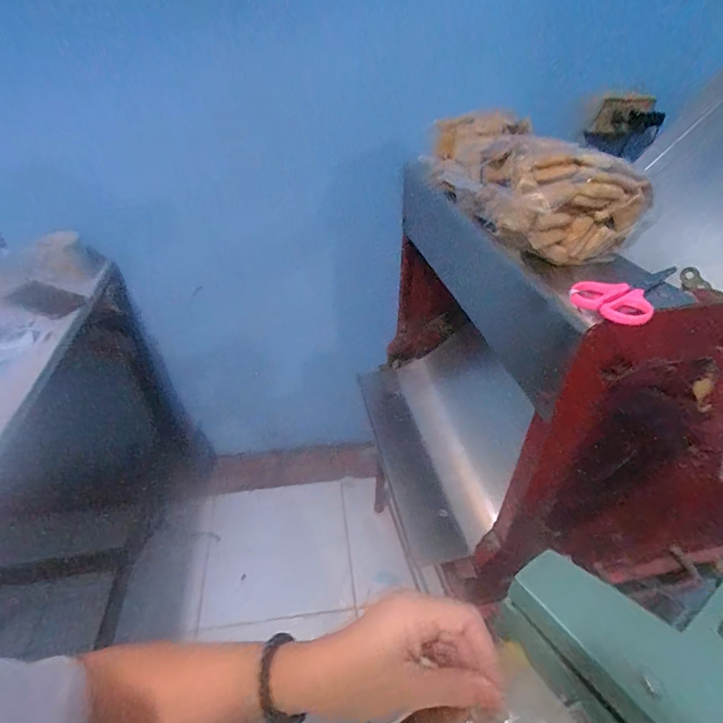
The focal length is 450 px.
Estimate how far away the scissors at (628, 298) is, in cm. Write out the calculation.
Edges: (569, 290), (673, 273)
True span parallel to the image plane ≈ 9.6 cm
Span in pixels = sqrt((673 - 569)^2 + (290 - 273)^2) = 105 px
Distance from the camera = focal length * true span / span in pixels = 450 * 9.6 / 105 = 41.1 cm
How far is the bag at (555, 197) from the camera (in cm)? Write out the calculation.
Edges: (431, 139), (638, 223)
True span parallel to the image plane ≈ 25.9 cm
Span in pixels = sqrt((638 - 431)^2 + (223 - 139)^2) = 223 px
Distance from the camera = focal length * true span / span in pixels = 450 * 25.9 / 223 = 52.3 cm
